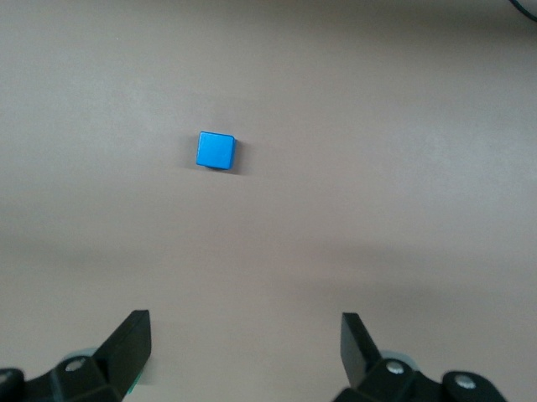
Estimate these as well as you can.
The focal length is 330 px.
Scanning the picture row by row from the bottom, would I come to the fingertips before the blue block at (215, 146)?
yes
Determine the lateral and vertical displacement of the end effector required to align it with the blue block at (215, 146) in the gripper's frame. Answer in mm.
left by 67; up by 104
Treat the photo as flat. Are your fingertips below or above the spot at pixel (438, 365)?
above
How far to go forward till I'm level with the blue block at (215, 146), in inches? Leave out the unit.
12.9
